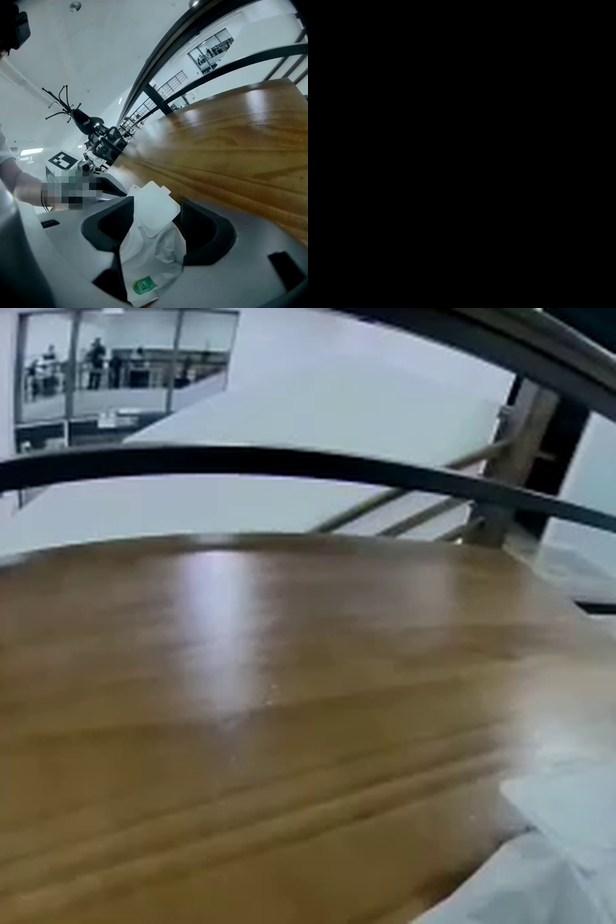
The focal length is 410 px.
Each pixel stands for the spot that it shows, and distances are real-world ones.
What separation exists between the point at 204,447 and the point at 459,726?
402 millimetres

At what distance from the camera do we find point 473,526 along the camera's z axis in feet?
7.33

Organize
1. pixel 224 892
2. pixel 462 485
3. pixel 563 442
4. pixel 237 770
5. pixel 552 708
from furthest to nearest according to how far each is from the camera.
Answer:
pixel 563 442
pixel 462 485
pixel 552 708
pixel 237 770
pixel 224 892

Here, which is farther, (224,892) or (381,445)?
(381,445)

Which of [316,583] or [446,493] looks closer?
[316,583]

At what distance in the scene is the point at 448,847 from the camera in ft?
0.46

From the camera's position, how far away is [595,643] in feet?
1.00

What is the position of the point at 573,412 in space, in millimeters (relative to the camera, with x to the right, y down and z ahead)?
(2106, -2032, 3229)

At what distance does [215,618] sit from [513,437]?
222.2 centimetres

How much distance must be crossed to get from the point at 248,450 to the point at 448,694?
0.37 metres

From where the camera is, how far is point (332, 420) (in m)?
1.89

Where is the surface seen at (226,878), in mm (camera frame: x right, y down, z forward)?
(-36, 86, 137)

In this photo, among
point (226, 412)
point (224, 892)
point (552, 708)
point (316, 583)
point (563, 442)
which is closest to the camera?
point (224, 892)

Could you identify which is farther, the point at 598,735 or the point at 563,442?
the point at 563,442

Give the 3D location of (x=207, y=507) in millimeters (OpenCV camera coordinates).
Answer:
(-426, -446, 1933)

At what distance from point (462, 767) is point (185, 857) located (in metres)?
0.12

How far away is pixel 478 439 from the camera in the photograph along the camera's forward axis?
207.2 centimetres

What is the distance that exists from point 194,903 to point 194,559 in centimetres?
27.8

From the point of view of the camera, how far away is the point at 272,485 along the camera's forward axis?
1.96 metres

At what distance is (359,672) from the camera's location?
9.54 inches

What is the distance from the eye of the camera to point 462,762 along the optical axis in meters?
0.18

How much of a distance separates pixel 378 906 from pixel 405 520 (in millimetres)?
2144

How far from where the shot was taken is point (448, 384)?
193.4cm
